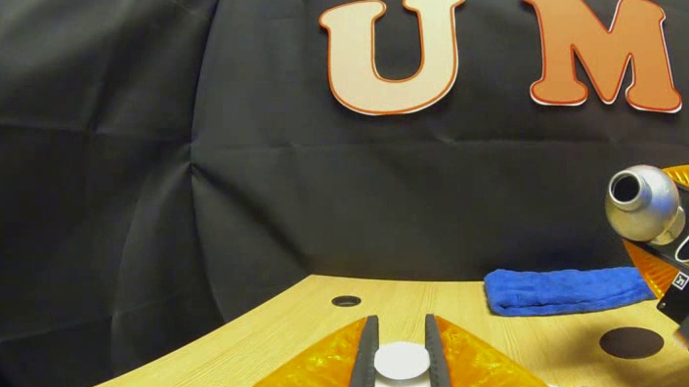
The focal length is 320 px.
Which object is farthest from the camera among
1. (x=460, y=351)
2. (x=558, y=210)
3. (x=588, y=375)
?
(x=558, y=210)

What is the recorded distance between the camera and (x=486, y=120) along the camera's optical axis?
547 mm

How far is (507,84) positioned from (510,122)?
8.9cm

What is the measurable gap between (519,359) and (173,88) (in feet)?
2.862

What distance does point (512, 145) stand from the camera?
0.533m

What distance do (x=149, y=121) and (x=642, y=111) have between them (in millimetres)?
1039

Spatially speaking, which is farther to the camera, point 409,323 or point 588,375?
point 409,323

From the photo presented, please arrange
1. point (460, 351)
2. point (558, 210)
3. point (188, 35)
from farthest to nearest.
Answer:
1. point (188, 35)
2. point (558, 210)
3. point (460, 351)

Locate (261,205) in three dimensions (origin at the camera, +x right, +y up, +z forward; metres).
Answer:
(-0.194, -0.032, 0.710)

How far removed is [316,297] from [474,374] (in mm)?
533

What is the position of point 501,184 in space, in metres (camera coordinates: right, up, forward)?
(0.305, 0.020, 0.554)

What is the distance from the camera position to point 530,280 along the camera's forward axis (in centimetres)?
48.7

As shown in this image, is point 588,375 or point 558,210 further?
point 558,210

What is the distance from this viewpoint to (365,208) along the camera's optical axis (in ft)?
2.189

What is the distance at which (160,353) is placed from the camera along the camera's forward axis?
53.3cm

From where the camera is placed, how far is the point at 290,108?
0.675 m

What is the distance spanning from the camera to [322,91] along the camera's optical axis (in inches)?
25.92

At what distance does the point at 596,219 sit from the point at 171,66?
101.2 centimetres

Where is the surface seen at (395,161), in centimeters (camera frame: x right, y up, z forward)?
(10.3, 7.4, 63.1)

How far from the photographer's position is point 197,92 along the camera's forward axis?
0.704 meters

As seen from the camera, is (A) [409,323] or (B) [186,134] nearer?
(A) [409,323]

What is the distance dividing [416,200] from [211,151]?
495 millimetres

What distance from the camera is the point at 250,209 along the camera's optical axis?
0.713 m
